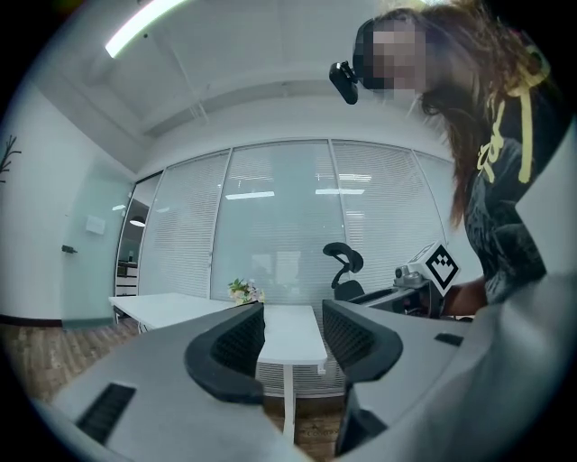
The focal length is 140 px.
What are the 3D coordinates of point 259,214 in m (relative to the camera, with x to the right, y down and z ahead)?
(-0.265, -0.152, 1.114)

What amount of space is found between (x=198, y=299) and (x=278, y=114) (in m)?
2.273

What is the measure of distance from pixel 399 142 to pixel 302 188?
1435 millimetres

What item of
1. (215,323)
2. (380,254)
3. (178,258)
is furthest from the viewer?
(178,258)

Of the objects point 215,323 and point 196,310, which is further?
point 196,310

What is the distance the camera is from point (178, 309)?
0.573m

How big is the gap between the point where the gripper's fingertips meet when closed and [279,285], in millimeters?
906

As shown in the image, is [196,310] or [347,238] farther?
[347,238]

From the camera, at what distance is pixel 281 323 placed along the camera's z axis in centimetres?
56.5

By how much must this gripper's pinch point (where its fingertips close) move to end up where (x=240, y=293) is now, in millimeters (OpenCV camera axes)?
(-293, 293, 594)

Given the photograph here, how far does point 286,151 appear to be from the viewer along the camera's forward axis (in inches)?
50.97

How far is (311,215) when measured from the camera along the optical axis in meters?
1.067

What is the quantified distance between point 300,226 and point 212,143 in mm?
1613

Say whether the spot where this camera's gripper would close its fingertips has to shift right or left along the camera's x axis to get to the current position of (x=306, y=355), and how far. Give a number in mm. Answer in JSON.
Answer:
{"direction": "right", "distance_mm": 36}

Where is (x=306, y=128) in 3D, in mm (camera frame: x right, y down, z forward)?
(178, -1215, 1356)

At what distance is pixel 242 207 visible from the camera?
114.6 cm

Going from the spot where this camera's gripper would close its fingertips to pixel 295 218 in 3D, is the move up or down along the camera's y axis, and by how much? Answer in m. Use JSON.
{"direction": "up", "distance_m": 0.162}

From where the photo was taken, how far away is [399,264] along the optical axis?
882 mm

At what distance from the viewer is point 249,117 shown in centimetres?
152.4

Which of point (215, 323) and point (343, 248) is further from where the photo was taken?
point (343, 248)

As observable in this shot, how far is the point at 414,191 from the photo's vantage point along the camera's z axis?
41.40 inches

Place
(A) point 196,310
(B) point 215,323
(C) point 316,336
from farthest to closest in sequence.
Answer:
(A) point 196,310
(C) point 316,336
(B) point 215,323

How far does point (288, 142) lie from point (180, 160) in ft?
4.922

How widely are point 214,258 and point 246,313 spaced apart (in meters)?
1.140

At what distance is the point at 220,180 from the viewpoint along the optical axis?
1.269m

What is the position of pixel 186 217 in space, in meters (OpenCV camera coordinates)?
(-1.065, -0.148, 1.181)

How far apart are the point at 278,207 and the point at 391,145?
1516 mm
